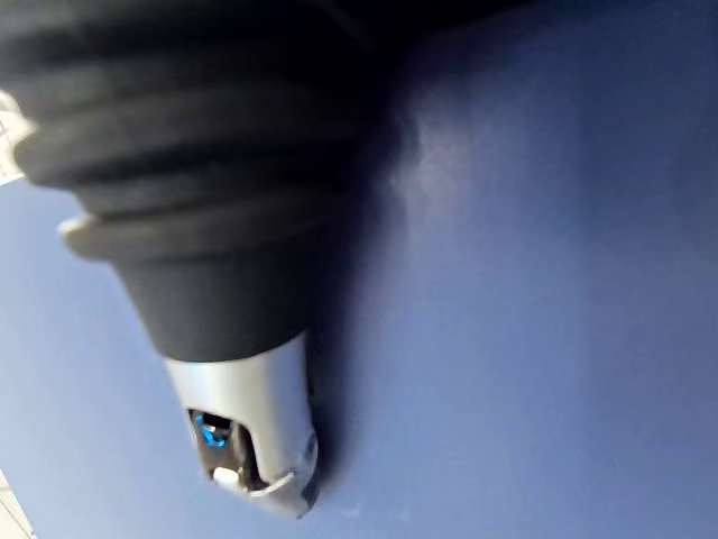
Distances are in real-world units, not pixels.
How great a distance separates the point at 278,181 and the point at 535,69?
6.9 cm

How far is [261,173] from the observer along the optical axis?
0.221ft

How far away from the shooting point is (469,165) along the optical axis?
9.0 centimetres

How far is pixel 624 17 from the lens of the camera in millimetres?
75

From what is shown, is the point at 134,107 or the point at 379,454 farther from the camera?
the point at 379,454

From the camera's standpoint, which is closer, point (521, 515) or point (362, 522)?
point (521, 515)

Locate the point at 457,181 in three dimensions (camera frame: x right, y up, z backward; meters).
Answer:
(0.029, 0.027, -0.092)

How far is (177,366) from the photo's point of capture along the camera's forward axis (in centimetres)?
8.2

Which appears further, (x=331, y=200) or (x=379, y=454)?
(x=379, y=454)

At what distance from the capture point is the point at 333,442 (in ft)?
0.431

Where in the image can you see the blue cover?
(539, 281)

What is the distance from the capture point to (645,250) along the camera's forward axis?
84 millimetres

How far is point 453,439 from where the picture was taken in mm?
118

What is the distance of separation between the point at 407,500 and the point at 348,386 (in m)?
0.053

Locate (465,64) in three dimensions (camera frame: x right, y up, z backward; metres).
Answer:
(0.030, 0.056, -0.087)

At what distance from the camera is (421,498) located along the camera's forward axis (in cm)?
12.8
